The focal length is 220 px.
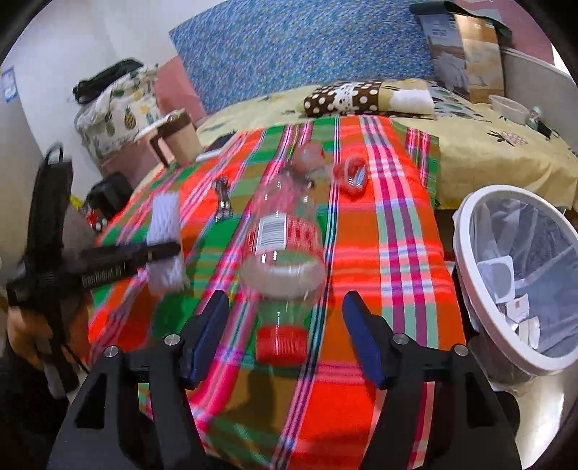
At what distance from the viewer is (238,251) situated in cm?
23.0

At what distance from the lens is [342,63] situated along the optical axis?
1001 mm

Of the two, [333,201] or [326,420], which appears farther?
[333,201]

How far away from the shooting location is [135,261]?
141 millimetres

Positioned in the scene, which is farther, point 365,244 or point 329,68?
point 329,68

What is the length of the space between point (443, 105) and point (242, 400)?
109.4cm

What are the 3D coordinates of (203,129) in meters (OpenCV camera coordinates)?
(-0.454, -0.640, 1.116)

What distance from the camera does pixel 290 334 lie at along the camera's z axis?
4.26 inches

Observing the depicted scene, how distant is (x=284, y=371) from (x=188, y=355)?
8.6cm

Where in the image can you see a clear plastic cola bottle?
(283, 249)

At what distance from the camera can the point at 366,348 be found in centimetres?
7.9

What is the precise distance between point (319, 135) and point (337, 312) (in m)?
0.327

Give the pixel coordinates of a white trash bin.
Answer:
[520, 274]

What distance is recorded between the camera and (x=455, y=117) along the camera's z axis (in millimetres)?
517

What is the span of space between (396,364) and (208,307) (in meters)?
0.085

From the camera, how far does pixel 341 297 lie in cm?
16.1

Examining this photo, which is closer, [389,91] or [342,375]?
[342,375]

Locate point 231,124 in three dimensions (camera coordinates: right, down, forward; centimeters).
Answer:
(-25.5, -57.1, 97.6)

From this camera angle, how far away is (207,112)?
54.88 inches
